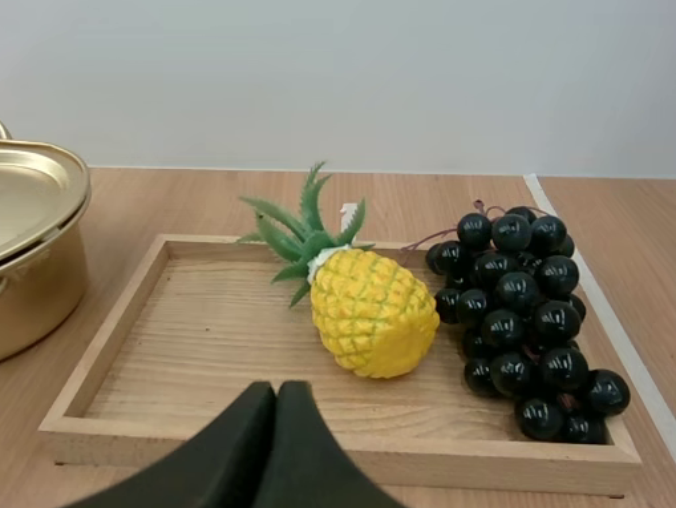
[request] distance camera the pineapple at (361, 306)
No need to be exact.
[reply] Approx. 24 centimetres
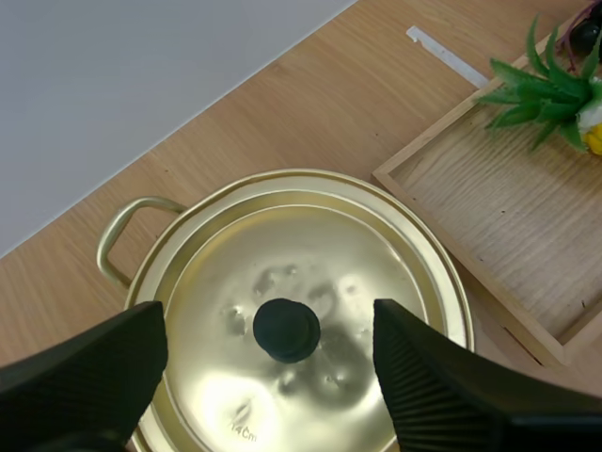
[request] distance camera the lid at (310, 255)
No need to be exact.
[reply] Approx. 19 centimetres
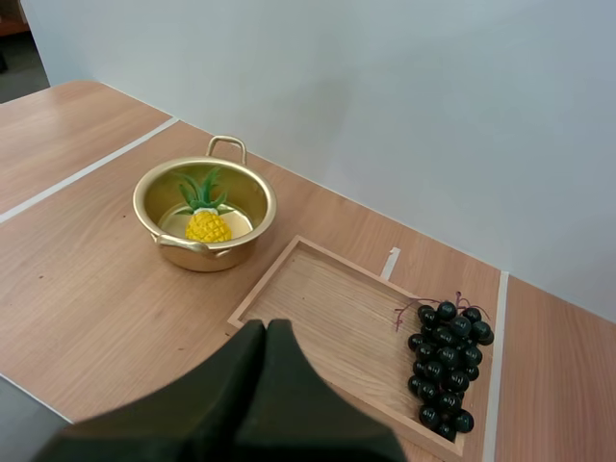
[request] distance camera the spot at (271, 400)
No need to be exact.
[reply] Approx. 7 centimetres
